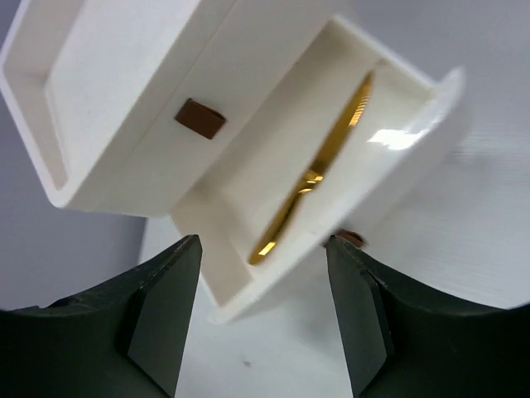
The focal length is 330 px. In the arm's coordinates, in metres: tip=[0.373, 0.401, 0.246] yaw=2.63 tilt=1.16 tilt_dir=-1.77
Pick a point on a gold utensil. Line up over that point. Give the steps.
Gold utensil: at (319, 170)
Going straight down, the gripper lands at: (399, 255)
Error right in the picture ≈ -0.045 m
Error up in the picture ≈ 0.078 m
Picture right, in the arm's axes = (cos(yaw), sin(yaw)) = (cos(2.63), sin(2.63)) = (-0.872, 0.490)
Picture up, in the arm's axes = (-sin(yaw), cos(yaw)) = (-0.490, -0.872)
Move = error right × picture right + error up × picture up = -0.045 × (-0.872, 0.490) + 0.078 × (-0.490, -0.872) = (0.001, -0.090) m
New position = tip + move = (0.373, 0.401) + (0.001, -0.090) = (0.374, 0.311) m
Length of the move = √(0.001² + (-0.090)²) = 0.090 m
Lined up to begin with (within 0.02 m)? 0.090 ≥ 0.02, so no
